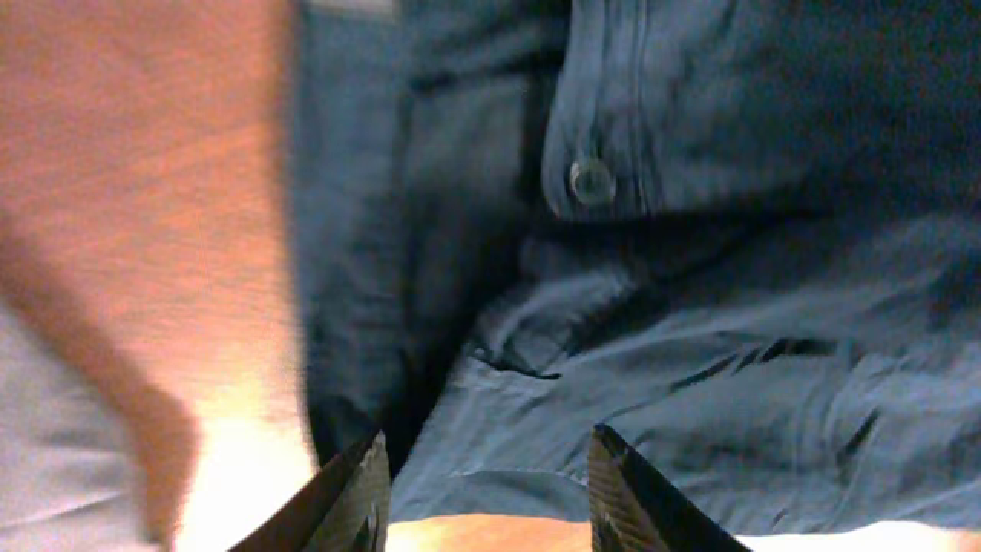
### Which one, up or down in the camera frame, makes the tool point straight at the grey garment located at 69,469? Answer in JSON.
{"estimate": "down"}

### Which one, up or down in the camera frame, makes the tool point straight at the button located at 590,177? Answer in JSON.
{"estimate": "up"}

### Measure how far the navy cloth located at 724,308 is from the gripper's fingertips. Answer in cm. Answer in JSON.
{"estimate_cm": 15.4}

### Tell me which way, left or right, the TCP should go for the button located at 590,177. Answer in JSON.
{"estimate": "right"}

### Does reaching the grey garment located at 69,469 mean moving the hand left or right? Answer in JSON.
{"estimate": "left"}

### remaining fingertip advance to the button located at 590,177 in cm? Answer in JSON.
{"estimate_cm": 12.8}

